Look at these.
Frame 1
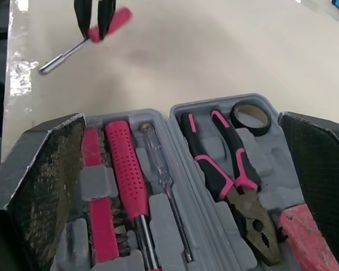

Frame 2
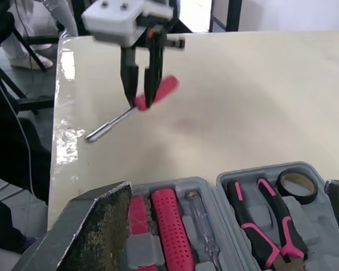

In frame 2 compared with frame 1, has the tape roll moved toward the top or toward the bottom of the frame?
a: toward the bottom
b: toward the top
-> a: toward the bottom
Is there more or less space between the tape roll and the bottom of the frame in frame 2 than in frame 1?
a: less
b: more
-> a: less
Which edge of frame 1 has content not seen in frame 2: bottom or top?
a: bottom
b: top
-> a: bottom
